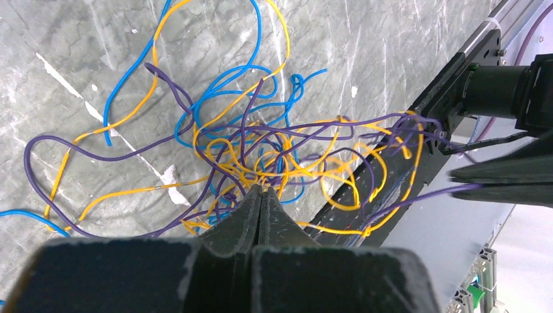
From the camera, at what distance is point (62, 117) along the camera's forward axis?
13.9cm

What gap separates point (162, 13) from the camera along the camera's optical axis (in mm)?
153

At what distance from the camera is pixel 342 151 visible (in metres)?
0.270

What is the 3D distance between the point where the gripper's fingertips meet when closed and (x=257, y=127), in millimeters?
65

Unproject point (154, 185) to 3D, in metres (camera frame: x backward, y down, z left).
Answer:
(-0.174, 0.017, 0.075)

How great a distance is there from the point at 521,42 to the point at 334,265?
0.635 metres

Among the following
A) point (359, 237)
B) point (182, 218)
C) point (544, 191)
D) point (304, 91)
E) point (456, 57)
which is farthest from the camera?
point (456, 57)

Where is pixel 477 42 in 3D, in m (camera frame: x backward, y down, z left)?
(-0.375, -0.157, -0.272)

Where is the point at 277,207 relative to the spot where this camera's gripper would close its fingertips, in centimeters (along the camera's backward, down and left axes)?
(4.0, 0.1, -0.7)

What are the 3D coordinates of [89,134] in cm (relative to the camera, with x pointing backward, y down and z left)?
(-14.8, -1.3, 9.8)

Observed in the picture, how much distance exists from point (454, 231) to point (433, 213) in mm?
125

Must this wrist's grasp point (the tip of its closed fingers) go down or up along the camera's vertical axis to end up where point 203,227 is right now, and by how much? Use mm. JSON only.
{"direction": "down", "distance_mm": 32}

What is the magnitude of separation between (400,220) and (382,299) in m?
0.376

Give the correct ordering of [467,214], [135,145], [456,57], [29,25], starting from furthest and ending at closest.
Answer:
[467,214] > [456,57] > [135,145] > [29,25]

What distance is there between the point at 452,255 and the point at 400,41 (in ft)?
1.465

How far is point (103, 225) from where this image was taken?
0.163 meters

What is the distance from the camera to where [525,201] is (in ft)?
0.358

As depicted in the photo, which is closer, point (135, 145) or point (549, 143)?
point (549, 143)

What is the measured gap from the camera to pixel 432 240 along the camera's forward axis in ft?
1.480

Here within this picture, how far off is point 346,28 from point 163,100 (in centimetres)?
16.2

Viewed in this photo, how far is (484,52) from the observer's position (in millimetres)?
378

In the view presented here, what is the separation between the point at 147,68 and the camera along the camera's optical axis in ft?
0.512

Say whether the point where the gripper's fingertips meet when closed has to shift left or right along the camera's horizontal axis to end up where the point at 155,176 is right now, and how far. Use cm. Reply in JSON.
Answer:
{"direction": "left", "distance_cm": 6.8}

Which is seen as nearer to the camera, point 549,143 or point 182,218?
point 549,143

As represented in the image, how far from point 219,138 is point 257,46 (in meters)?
0.068

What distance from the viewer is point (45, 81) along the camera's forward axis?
0.432 feet

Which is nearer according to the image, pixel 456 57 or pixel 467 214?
pixel 456 57
